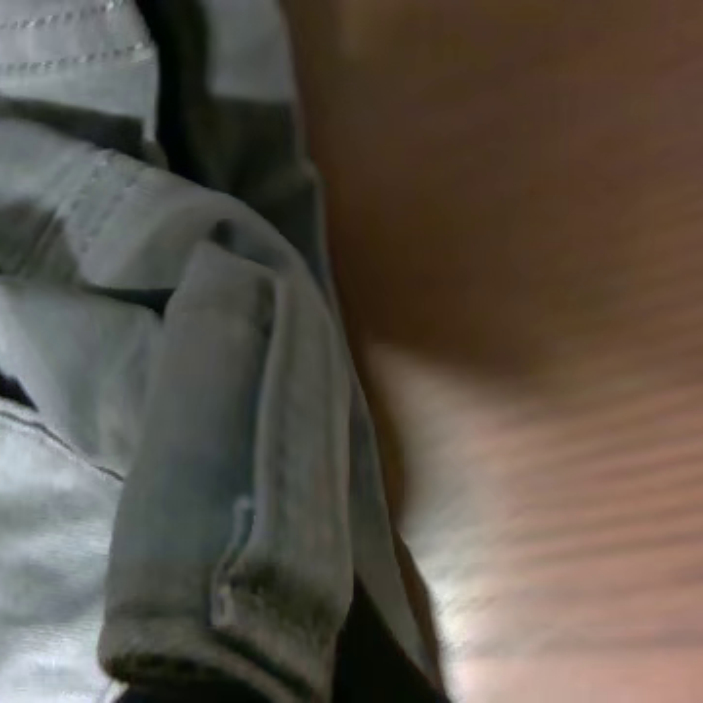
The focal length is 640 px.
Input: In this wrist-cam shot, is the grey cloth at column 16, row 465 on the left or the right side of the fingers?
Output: left
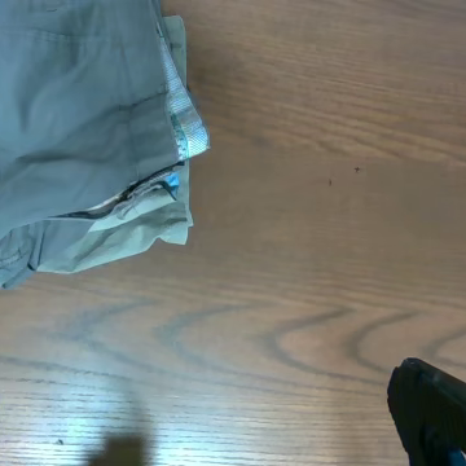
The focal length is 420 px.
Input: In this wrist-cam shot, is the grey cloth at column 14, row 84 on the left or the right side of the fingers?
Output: left
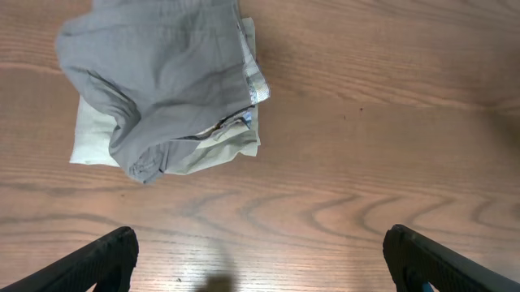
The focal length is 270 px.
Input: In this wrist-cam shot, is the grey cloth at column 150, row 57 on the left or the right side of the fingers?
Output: left
